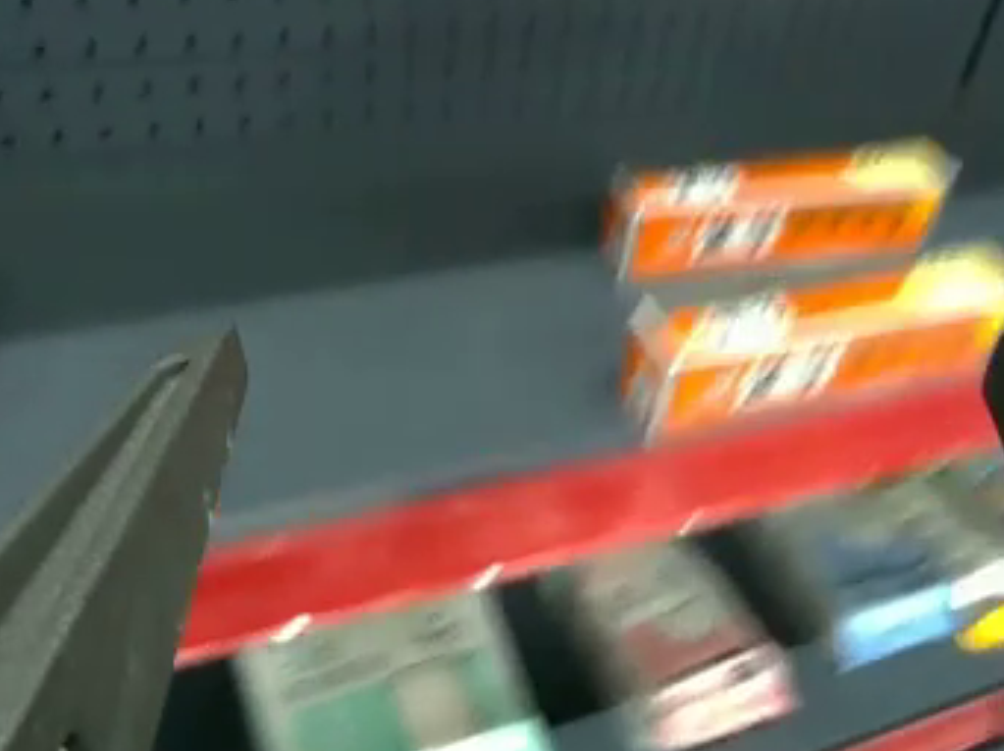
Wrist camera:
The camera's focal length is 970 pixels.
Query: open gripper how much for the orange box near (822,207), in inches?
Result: It's about 2 in across.
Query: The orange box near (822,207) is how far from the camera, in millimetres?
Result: Depth: 505 mm.
